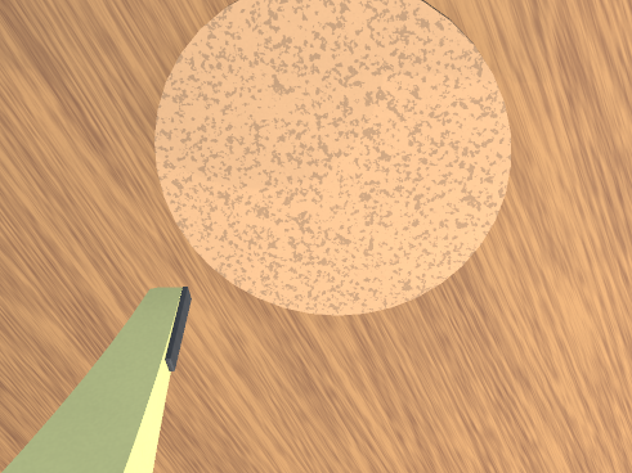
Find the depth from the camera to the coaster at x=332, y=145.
191 mm
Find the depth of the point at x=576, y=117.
185 mm
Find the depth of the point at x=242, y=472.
257 mm
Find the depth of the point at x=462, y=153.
189 mm
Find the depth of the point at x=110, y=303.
227 mm
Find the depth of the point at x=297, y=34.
178 mm
